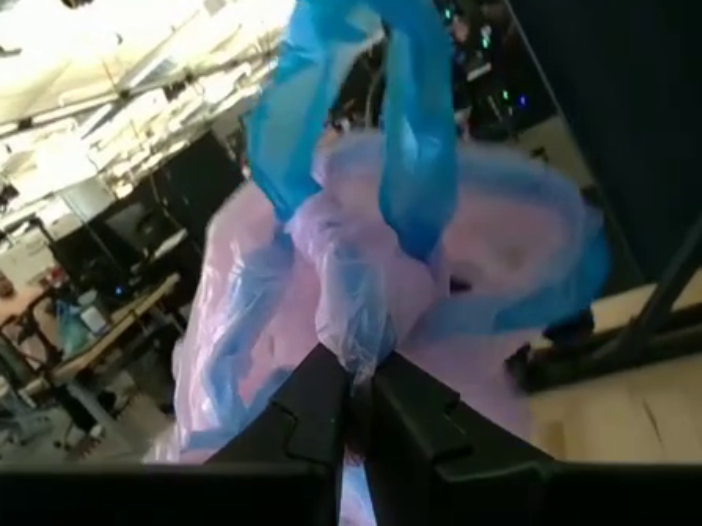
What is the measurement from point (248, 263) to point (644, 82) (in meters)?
1.37

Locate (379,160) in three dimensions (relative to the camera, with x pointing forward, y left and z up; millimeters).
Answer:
(115, -6, 23)

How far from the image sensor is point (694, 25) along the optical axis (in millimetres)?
1112

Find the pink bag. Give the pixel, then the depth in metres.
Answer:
[341, 352], 0.092 metres

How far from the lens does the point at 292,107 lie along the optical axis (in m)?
0.11

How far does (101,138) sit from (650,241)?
185.87 inches

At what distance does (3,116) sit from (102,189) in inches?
43.77

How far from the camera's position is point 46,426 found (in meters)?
4.39

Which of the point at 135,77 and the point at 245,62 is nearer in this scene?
the point at 135,77

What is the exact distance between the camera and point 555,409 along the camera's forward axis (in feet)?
2.29

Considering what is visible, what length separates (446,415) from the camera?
69mm

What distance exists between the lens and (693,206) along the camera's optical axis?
132.1 centimetres

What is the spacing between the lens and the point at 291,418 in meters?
0.07

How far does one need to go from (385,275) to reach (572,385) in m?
0.70

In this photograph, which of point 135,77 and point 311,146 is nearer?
point 311,146

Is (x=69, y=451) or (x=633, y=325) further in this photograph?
(x=69, y=451)

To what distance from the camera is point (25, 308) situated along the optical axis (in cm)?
345.3

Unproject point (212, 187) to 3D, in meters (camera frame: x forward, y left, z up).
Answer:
(4.970, 1.383, 0.750)
